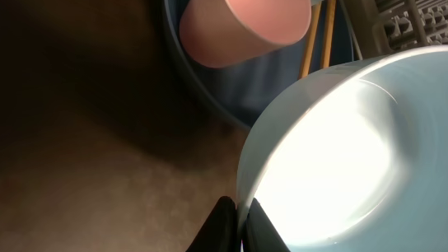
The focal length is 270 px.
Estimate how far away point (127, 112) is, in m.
0.192
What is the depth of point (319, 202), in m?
0.136
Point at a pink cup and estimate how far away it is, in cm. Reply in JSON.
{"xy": [246, 16], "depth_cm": 15.2}
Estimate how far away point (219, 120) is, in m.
0.232
